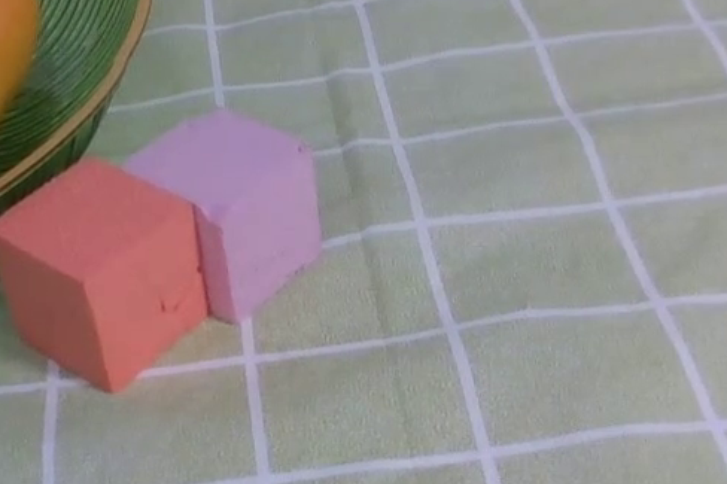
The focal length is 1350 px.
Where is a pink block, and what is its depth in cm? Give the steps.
Position in the image: (228, 163)
Opposite edges: (193, 118), (288, 280)
Apparent span = √((288 - 193)² + (280 - 118)²) = 188 px
Physical span ≈ 4.6 cm
Depth = focal length × physical span / apparent span = 1350 × 4.6 / 188 = 33.0 cm
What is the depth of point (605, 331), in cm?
30.7
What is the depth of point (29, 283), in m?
0.308
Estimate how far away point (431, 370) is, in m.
0.305
